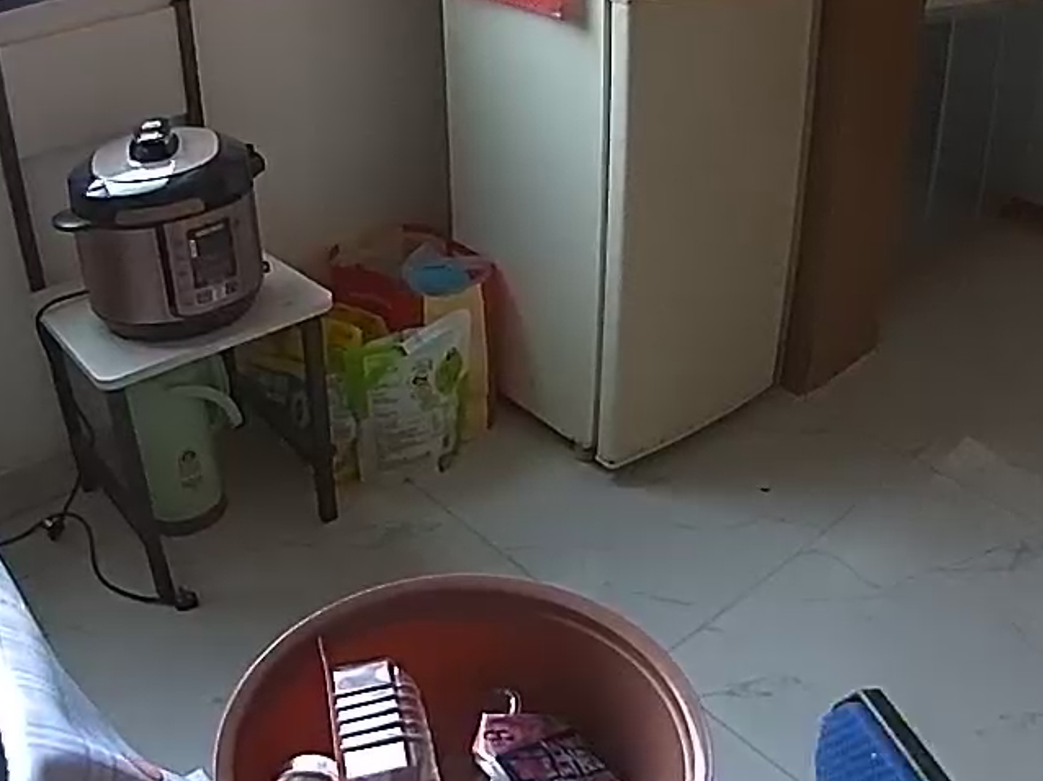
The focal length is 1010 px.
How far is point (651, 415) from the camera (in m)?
1.795
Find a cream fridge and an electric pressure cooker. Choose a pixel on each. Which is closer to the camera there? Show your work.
Cream fridge: pixel (623, 151), depth: about 146.7 cm
Electric pressure cooker: pixel (161, 209), depth: about 132.2 cm
Depths: 132.2 < 146.7
Closer to the camera: electric pressure cooker
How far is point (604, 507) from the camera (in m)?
1.757
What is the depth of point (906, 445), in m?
1.846
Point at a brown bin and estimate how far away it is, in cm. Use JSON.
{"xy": [478, 638], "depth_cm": 60.8}
